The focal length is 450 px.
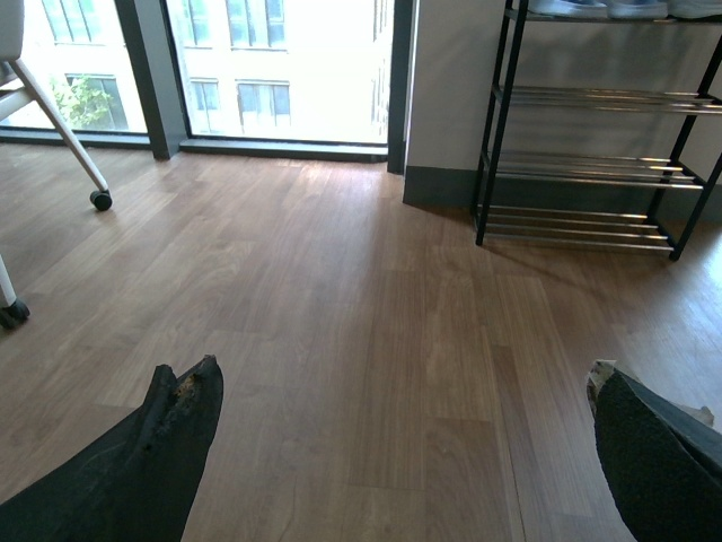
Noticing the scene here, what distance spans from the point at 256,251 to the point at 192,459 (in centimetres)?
112.0

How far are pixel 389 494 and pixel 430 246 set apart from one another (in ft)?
2.276

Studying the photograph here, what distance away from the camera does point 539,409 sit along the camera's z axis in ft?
2.447

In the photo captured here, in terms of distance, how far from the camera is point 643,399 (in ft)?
0.269

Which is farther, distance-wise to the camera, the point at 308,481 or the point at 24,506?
the point at 308,481

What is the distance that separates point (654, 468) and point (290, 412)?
0.720 m

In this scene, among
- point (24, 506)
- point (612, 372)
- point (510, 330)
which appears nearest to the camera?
point (24, 506)

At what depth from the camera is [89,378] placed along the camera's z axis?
0.801 m

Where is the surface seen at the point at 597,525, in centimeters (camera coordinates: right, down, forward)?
(31.5, 33.0, 59.3)

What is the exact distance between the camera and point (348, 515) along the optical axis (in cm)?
61.7

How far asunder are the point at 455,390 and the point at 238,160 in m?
1.325

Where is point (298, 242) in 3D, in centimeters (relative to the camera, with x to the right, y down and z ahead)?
(-16.6, -9.4, 120.9)

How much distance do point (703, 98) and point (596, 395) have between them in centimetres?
134.4

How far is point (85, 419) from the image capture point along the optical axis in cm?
73.4

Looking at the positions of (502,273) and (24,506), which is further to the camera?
(502,273)

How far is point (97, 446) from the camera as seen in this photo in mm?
71

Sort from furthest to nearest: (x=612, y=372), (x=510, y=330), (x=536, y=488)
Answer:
(x=510, y=330) → (x=536, y=488) → (x=612, y=372)

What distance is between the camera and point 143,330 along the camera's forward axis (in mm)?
906

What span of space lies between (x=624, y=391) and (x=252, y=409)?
736 millimetres

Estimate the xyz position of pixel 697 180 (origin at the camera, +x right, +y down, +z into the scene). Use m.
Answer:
(0.863, -0.249, 1.141)

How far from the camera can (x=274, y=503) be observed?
2.080ft

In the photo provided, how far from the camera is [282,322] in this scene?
3.044 feet

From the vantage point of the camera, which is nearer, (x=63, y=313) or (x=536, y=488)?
(x=536, y=488)
